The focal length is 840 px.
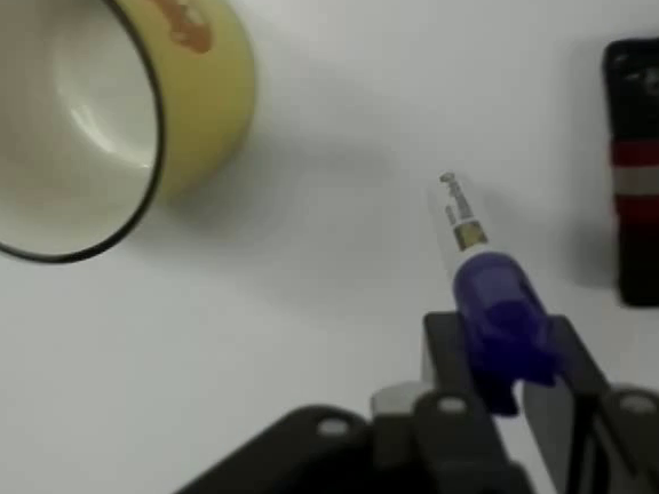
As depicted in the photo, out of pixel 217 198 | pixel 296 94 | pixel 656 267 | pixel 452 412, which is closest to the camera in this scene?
pixel 452 412

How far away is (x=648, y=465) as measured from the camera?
0.344 ft

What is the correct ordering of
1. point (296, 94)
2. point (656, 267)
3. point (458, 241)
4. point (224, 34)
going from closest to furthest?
point (458, 241) < point (656, 267) < point (224, 34) < point (296, 94)

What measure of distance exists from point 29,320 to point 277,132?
0.526ft

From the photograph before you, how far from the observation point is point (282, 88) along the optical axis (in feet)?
1.06

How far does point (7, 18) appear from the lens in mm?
280

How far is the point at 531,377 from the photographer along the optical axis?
14.9 centimetres

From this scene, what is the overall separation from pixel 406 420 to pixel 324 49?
20.8cm

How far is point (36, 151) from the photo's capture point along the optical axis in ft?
0.97

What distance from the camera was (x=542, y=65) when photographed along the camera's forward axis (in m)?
0.29

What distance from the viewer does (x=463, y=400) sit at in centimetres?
12.8

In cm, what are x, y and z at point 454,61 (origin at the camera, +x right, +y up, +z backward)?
(4.5, 6.6, -30.0)

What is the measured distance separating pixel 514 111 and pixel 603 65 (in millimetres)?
38

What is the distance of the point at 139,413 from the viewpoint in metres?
0.40

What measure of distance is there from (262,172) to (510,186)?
3.87 inches

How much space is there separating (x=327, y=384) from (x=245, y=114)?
0.403ft

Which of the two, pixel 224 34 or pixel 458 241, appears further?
pixel 224 34

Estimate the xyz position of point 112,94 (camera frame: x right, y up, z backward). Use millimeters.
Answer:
(-81, 57, -320)

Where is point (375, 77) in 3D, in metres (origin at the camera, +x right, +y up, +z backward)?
(0.017, 0.063, -0.311)

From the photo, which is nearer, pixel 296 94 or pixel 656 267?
pixel 656 267

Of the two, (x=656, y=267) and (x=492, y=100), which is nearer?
(x=656, y=267)

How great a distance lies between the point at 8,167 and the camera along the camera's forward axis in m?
0.28

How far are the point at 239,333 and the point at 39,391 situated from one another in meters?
0.12
